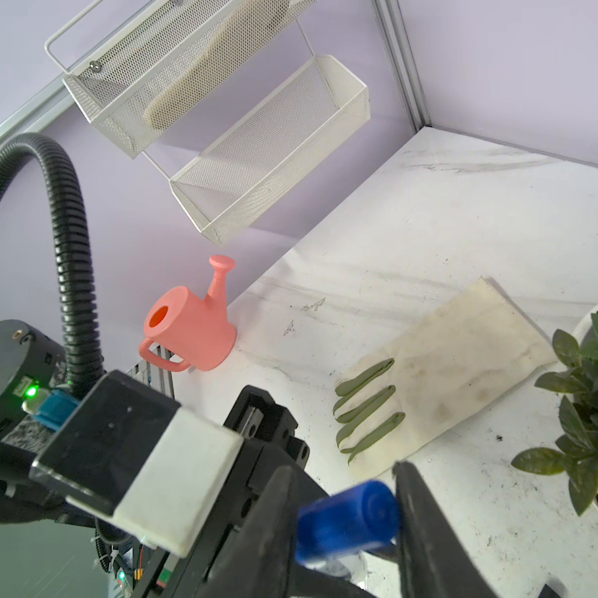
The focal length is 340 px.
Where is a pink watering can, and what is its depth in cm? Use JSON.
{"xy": [189, 331], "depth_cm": 54.5}
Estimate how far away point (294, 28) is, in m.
0.55
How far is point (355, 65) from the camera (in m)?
0.63
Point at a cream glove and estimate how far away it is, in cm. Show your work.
Pixel: (438, 373)
Opposite edges: (336, 439), (526, 314)
Size in the image = √((526 − 336)² + (439 − 314)²) = 227 px
Real size ≈ 25.8 cm
Distance = focal length × real size ÷ size in the image = 340 × 25.8 ÷ 227 = 38.6 cm
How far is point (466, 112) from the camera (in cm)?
62.9
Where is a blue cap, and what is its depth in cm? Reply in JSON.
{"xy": [347, 526], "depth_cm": 8.4}
